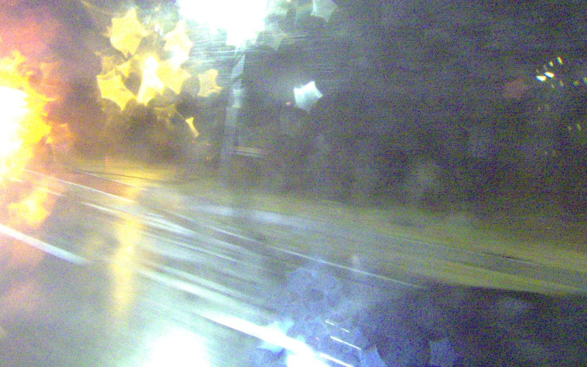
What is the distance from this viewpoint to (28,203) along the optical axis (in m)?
9.96

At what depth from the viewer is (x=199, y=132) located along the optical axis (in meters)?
51.2

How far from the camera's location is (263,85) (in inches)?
413

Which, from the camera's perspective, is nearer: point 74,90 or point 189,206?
point 189,206

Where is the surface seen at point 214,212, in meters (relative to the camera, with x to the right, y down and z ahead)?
(-2.37, 0.82, 12.86)

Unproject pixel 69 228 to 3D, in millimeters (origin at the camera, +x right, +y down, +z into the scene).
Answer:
(-4008, 775, 7751)

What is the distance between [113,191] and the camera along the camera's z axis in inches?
596

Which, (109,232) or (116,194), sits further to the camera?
(116,194)

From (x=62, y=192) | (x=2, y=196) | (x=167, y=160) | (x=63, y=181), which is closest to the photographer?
(x=62, y=192)

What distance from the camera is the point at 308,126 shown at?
24.2 metres

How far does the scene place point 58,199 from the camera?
1148 cm

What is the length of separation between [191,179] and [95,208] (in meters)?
14.7

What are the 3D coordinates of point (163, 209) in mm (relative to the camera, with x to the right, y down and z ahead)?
(-3724, 711, 12301)

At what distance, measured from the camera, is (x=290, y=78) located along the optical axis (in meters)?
11.6

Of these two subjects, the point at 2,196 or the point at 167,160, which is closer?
the point at 2,196

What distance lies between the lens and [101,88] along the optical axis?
5068 cm

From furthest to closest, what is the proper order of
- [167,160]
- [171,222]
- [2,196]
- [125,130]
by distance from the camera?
[125,130]
[167,160]
[2,196]
[171,222]

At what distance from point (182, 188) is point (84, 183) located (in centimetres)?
448

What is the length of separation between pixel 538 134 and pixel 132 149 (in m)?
35.8

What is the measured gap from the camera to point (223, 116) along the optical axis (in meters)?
56.0

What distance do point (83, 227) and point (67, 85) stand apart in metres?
48.9

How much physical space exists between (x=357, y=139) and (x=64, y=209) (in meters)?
15.8

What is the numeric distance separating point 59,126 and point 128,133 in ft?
21.2
